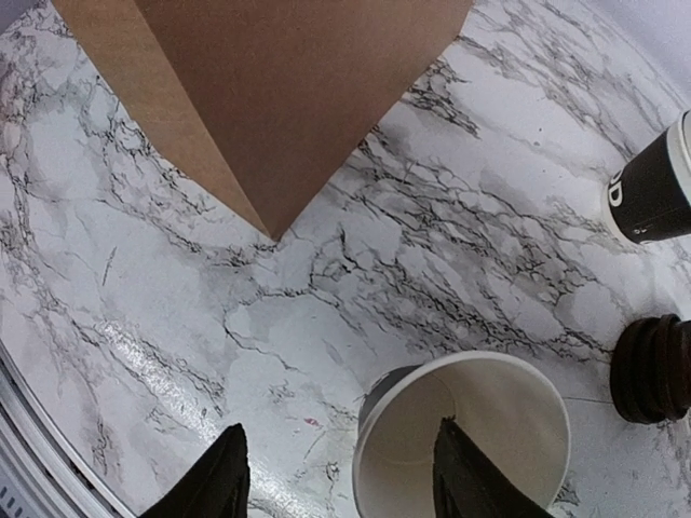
Prompt: Is the cup near (510, 409) less than 20 cm away from the gripper tips or not? Reply YES or NO.
Response: YES

